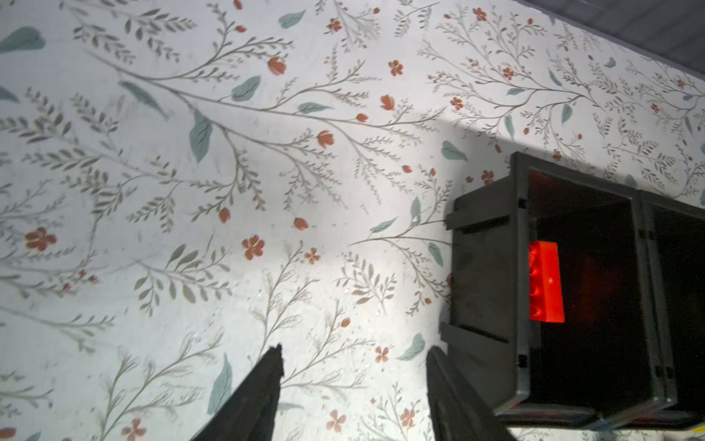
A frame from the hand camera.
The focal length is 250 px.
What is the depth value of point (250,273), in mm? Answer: 185
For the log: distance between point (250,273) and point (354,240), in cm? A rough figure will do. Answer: 8
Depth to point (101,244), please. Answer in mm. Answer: 165
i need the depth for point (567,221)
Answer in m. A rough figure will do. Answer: 0.23
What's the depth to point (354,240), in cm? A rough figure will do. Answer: 21
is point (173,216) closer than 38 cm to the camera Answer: yes
